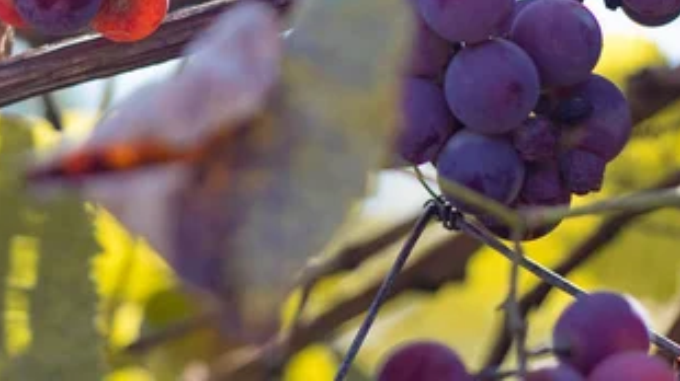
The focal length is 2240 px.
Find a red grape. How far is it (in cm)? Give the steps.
Location: (599, 329)
Edges: (553, 342), (641, 318)
Size in pixels = sqrt((641 - 553)^2 + (342 - 318)^2) = 91 px
Physical size: about 1.5 cm
Depth = focal length * physical size / size in pixels = 2240 * 1.5 / 91 = 36.9 cm
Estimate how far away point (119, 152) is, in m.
0.324
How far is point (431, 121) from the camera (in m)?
0.402
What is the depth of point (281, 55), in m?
0.343
